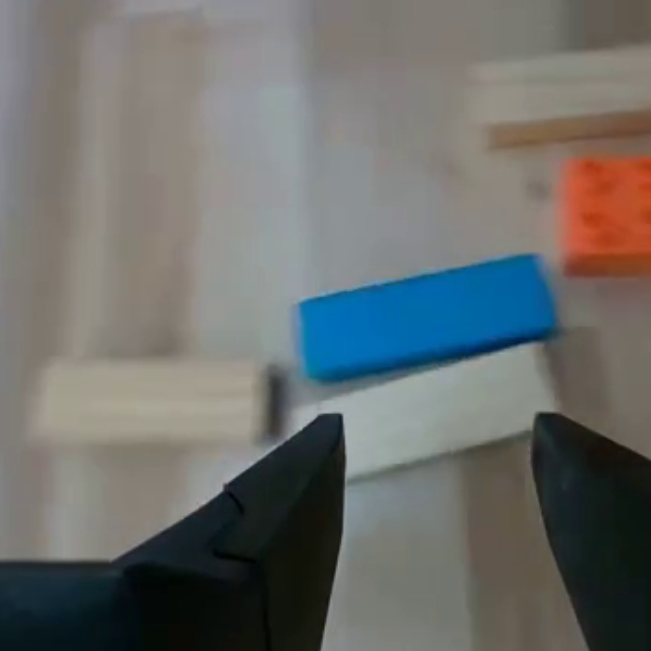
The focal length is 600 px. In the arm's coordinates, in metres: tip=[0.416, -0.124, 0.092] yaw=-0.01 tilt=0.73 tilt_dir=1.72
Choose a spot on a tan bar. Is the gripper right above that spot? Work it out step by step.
Tan bar: pixel (431, 412)
Going straight down, the gripper lands at: (453, 493)
Error right in the image ≈ -0.005 m
Error up in the image ≈ 0.021 m
Image right, in the arm's axes = (cos(yaw), sin(yaw)) = (cos(-0.01), sin(-0.01)) = (1.000, -0.010)
Image up, in the arm's axes = (-sin(yaw), cos(yaw)) = (0.010, 1.000)
Move = error right * image right + error up * image up = -0.005 * (1.000, -0.010) + 0.021 * (0.010, 1.000) = (-0.005, 0.021) m
Goal = tip + move = (0.416, -0.124) + (-0.005, 0.021) = (0.411, -0.103) m
Length of the move = sqrt((-0.005)^2 + 0.021^2) = 0.022 m
Lined up (within 0.02 m)? 0.022 >= 0.02, so no
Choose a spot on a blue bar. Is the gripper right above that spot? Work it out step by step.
Blue bar: pixel (429, 318)
Going straight down, the gripper lands at: (453, 493)
Error right in the image ≈ -0.004 m
Error up in the image ≈ 0.050 m
Image right, in the arm's axes = (cos(yaw), sin(yaw)) = (cos(-0.01), sin(-0.01)) = (1.000, -0.010)
Image up, in the arm's axes = (-sin(yaw), cos(yaw)) = (0.010, 1.000)
Move = error right * image right + error up * image up = -0.004 * (1.000, -0.010) + 0.050 * (0.010, 1.000) = (-0.004, 0.050) m
Goal = tip + move = (0.416, -0.124) + (-0.004, 0.050) = (0.412, -0.074) m
Length of the move = sqrt((-0.004)^2 + 0.050^2) = 0.050 m
Lined up (within 0.02 m)? 0.050 >= 0.02, so no
